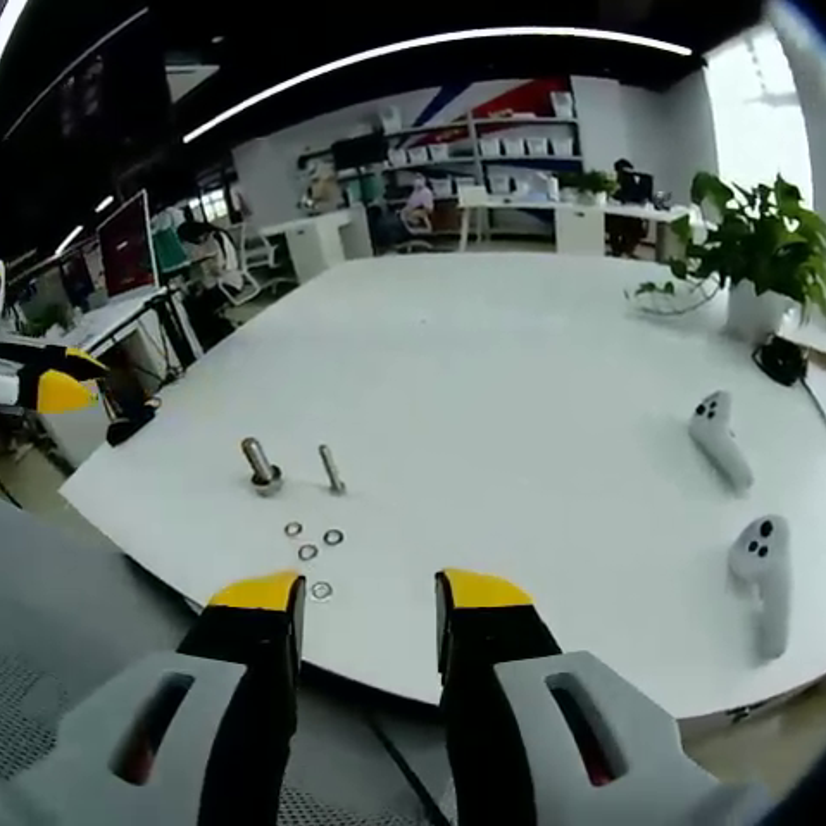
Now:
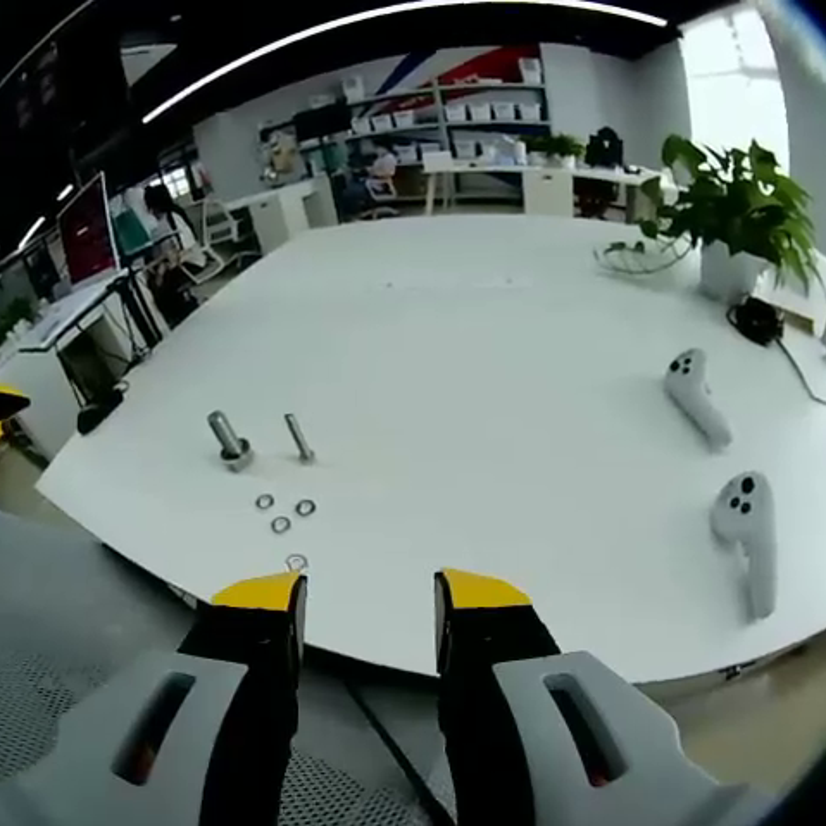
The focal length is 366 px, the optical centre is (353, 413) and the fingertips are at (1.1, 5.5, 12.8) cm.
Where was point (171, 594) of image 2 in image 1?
[186, 607]
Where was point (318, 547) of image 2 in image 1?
[343, 576]
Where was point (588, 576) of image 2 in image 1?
[606, 612]
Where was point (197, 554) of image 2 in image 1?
[220, 574]
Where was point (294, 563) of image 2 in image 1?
[319, 590]
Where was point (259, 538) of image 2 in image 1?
[285, 564]
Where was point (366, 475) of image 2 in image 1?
[395, 508]
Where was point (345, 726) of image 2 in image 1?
[363, 756]
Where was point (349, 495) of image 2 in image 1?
[376, 526]
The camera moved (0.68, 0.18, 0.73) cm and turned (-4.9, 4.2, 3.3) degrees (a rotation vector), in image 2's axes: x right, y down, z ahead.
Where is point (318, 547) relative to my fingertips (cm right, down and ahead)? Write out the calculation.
Same point in image 1: (343, 576)
Lens distortion: small
Corrected for the turn = (343, 576) rotated by (4.9, -4.2, -3.3) degrees = (325, 541)
Shift in x = 325 − 318 = 7 px, too small to triangulate
Depth ≈ 29.0 cm
Right of the camera ≈ -2.9 cm
Down from the camera ≈ 11.2 cm
From the fingertips = (right, down, depth) − fingertips = (-2.9, 11.2, 29.0) − (1.1, 5.5, 12.8) = (-4.0, 5.7, 16.2) cm
Would the fingertips close on that exact spot? no
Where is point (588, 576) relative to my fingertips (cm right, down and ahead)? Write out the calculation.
Same point in image 1: (606, 612)
Lens distortion: too large to triangulate
Depth ≈ 21.2 cm
Right of the camera ≈ 17.7 cm
Down from the camera ≈ 12.2 cm
From the fingertips = (right, down, depth) − fingertips = (17.7, 12.2, 21.2) − (1.1, 5.5, 12.8) = (16.6, 6.7, 8.4) cm
Would the fingertips close on that exact spot? no
